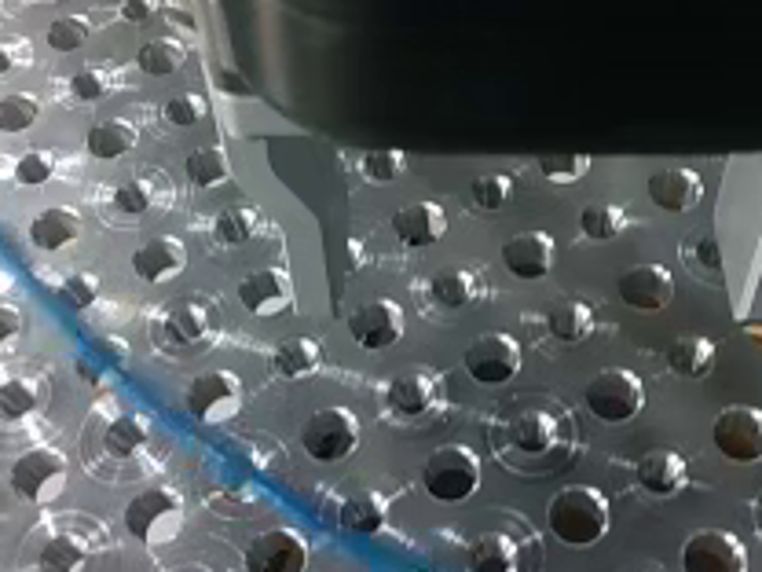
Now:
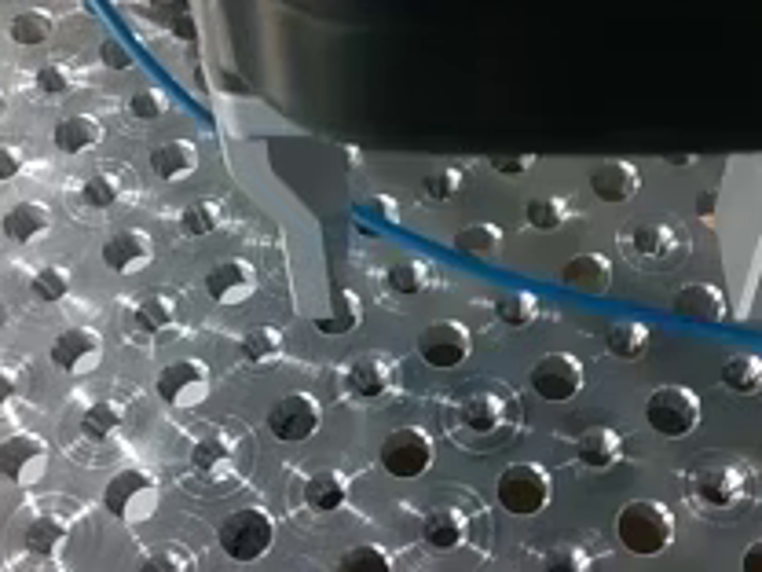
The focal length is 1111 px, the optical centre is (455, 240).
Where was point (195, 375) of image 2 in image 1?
[227, 389]
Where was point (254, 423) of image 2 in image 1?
[287, 440]
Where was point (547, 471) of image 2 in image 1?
[605, 496]
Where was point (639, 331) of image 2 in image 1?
[704, 348]
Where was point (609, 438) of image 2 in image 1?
[673, 462]
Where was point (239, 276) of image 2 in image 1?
[275, 287]
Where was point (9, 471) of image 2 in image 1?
[27, 488]
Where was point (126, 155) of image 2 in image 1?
[161, 161]
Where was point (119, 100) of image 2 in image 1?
[156, 108]
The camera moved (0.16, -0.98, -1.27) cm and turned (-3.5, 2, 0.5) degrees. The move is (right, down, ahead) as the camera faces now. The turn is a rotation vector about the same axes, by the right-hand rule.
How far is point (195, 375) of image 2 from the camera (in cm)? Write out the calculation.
Match in image 1: (227, 389)
Lens distortion: small
With the camera's turn undone = (227, 389) rotated by (3.5, -2, -0.5) degrees = (189, 323)
Disparity in y = 323 - 375 = -52 px
Pixels from centre = 323 - 240 = 83 px
Depth = (focal length · move down - pixels from centre · move ahead) / disparity = (1111 · (-0.98) - 83 · (-1.27)) / (-52) = (-1088.78 - (-105.41)) / (-52) = -983.37 / (-52) = 18.9 cm
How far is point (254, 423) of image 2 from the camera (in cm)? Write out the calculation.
Match in image 1: (287, 440)
Lens distortion: small
With the camera's turn undone = (287, 440) rotated by (3.5, -2, -0.5) degrees = (250, 373)
Disparity in y = 373 - 423 = -50 px
Pixels from centre = 373 - 240 = 133 px
Depth = (focal length · move down - pixels from centre · move ahead) / disparity = (1111 · (-0.98) - 133 · (-1.27)) / (-50) = (-1088.78 - (-168.91)) / (-50) = -919.87 / (-50) = 18.4 cm
